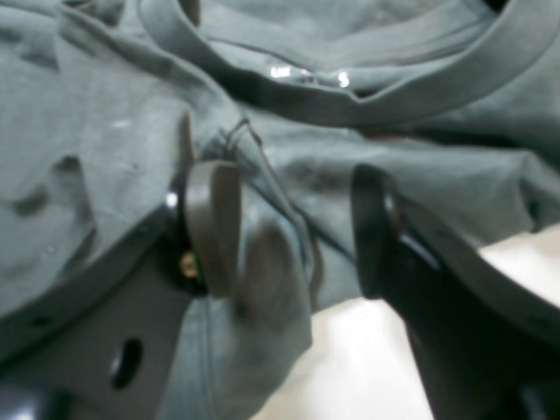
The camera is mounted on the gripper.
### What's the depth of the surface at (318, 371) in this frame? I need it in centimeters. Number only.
15.5

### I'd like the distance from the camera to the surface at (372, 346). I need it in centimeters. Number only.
15.2

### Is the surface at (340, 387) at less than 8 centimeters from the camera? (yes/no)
no

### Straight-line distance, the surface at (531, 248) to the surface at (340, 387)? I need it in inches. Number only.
4.4

